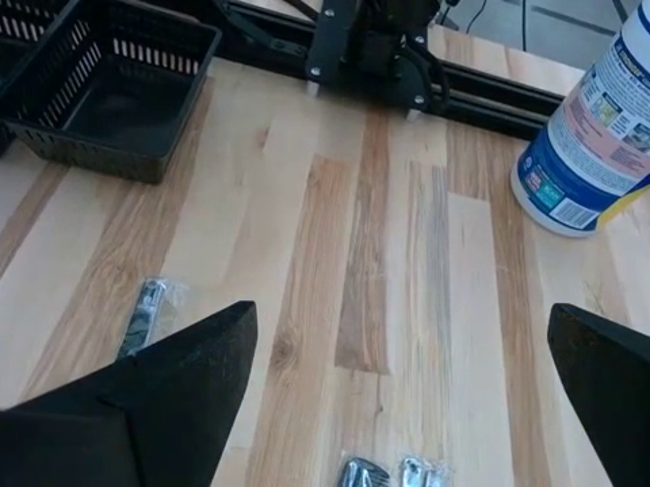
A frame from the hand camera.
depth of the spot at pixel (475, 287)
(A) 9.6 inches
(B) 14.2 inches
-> B
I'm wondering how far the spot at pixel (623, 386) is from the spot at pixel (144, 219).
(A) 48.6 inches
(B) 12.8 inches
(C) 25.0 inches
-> B
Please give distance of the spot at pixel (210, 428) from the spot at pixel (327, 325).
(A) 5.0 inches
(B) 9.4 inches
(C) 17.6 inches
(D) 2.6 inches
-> B
